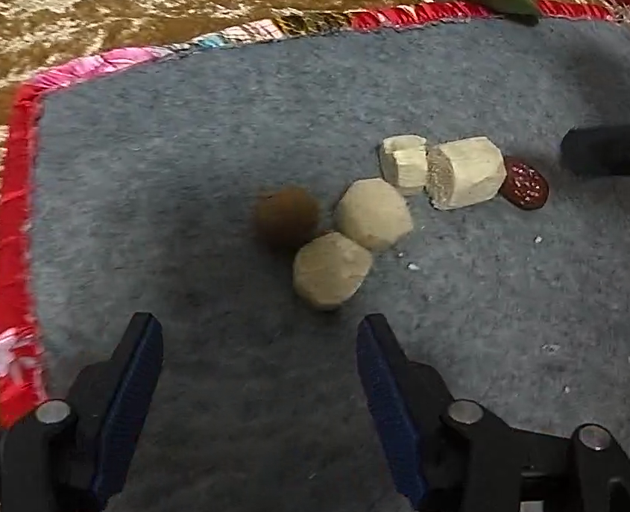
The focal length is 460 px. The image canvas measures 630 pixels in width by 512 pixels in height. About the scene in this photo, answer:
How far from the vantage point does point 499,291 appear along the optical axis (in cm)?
17.3

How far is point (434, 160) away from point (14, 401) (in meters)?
0.176

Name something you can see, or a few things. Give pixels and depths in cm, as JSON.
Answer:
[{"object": "pale fruit chunks", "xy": [373, 213], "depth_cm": 16.2}]

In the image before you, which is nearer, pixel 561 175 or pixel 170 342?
pixel 170 342

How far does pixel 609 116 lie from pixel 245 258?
0.734ft

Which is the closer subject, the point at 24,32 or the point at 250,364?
the point at 250,364

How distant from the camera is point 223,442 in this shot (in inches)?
5.19

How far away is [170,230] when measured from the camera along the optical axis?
159 millimetres

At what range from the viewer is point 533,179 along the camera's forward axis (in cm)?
18.4

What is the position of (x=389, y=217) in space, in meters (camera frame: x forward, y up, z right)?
(0.162, 0.013, 0.027)

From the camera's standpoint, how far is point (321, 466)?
0.133 m

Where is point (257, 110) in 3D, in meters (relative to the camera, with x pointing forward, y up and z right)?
(0.189, 0.062, -0.024)

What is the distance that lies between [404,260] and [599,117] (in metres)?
0.160

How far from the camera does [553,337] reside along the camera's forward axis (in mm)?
164

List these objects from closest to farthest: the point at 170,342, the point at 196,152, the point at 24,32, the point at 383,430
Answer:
the point at 383,430 → the point at 170,342 → the point at 196,152 → the point at 24,32

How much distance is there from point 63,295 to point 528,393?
0.552 ft

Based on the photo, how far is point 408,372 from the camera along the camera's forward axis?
9.4 cm

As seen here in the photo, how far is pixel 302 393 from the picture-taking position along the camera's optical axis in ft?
0.476
